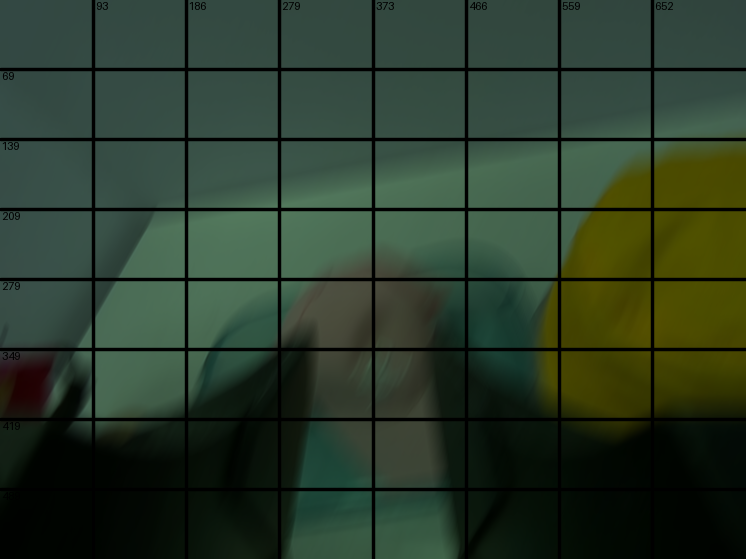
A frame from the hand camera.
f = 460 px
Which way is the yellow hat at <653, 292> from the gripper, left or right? Right.
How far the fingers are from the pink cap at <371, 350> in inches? Approx. 11.1 in.
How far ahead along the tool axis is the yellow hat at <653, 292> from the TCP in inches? Approx. 2.5 in.
